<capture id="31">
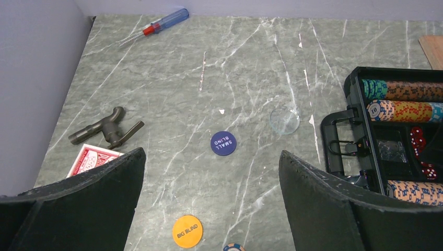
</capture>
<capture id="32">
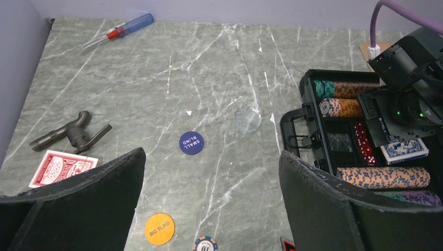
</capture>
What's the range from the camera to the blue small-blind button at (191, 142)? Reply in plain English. 44.1cm or so.
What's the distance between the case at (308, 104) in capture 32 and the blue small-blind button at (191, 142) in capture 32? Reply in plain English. About 24.7cm.
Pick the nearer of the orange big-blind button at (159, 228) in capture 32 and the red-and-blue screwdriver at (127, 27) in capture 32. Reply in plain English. The orange big-blind button is nearer the lens.
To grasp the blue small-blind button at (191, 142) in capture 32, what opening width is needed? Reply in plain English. Approximately 4.9cm.
